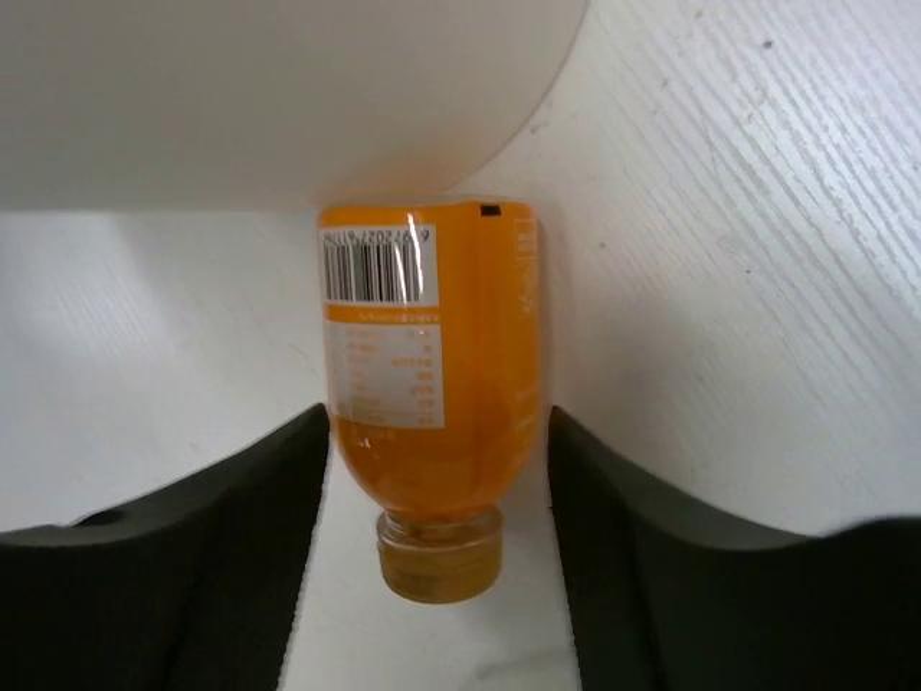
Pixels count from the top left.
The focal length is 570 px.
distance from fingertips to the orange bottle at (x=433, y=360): 2.5 centimeters
